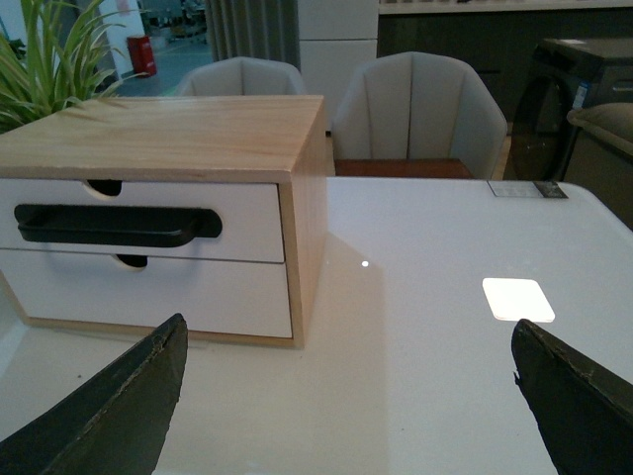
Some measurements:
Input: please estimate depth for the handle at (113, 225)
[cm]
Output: Close to 34.4 cm.
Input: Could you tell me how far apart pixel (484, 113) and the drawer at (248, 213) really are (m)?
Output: Roughly 0.971 m in a straight line.
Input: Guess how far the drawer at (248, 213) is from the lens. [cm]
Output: Roughly 34.4 cm from the viewpoint.
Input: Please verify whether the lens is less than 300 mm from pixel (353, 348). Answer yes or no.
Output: no
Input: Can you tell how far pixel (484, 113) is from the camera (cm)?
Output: The depth is 109.0 cm.
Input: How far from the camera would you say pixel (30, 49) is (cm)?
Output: I'd estimate 59.6 cm.
